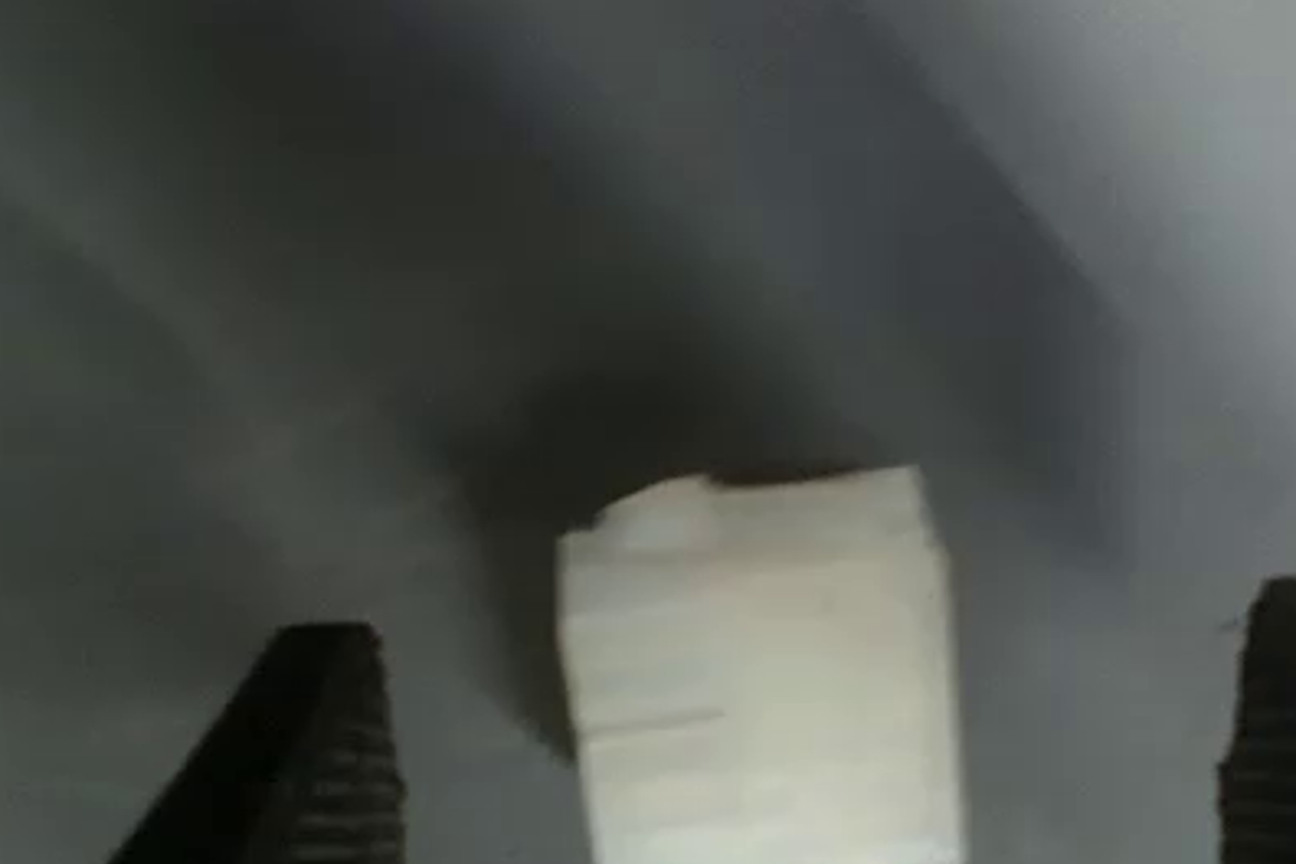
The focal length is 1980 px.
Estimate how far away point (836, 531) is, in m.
0.123
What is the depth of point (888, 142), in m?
0.120
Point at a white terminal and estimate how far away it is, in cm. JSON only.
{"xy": [751, 633], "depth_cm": 12.2}
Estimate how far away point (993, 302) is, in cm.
12.5
